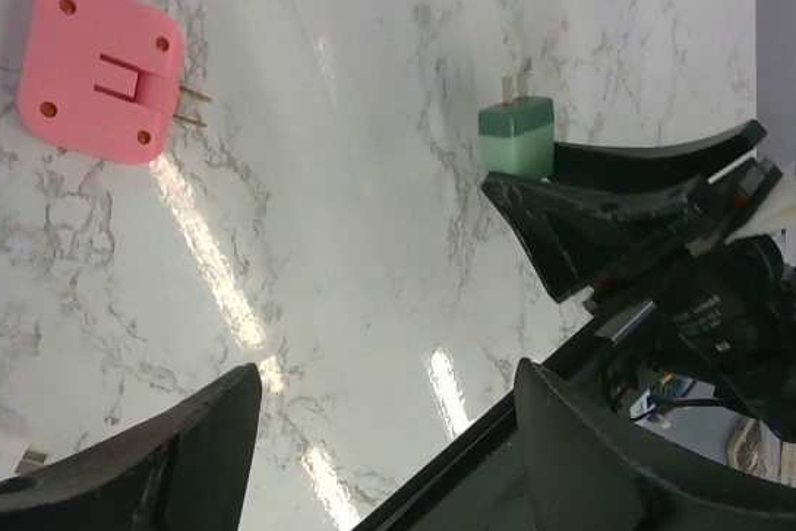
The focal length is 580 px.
Q1. If you walked around to the far side and faced the camera, would the green plug be on your left or right relative to the pink square adapter?
A1. left

Q2. Scanning the camera image from right to left, does the green plug show up earlier than the gripper?
A2. yes

